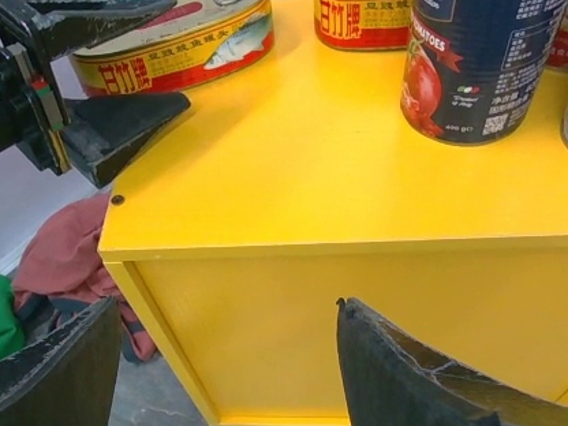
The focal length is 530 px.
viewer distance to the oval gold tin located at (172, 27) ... 13.9 in
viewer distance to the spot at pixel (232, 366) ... 17.6 in
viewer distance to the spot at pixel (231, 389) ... 19.3 in
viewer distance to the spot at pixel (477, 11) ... 10.1 in
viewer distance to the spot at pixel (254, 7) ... 14.2 in
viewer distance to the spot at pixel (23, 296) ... 25.2 in
